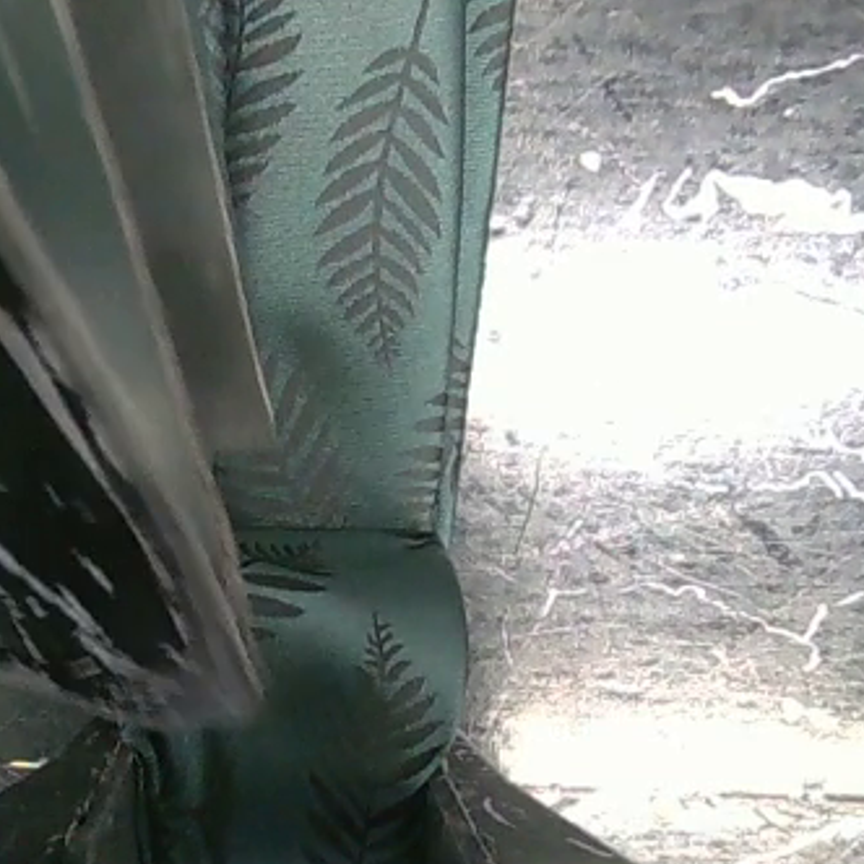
<question>How much more must the gripper move forward for its fingers to be level with the fern-patterned green cloth located at (360, 66) (cm)? Tell me briefly.</question>
<answer>About 5.7 centimetres along the axis.</answer>
<question>Is the fern-patterned green cloth located at (360, 66) within 5 centimetres of the gripper's line of approach?</question>
<answer>no</answer>
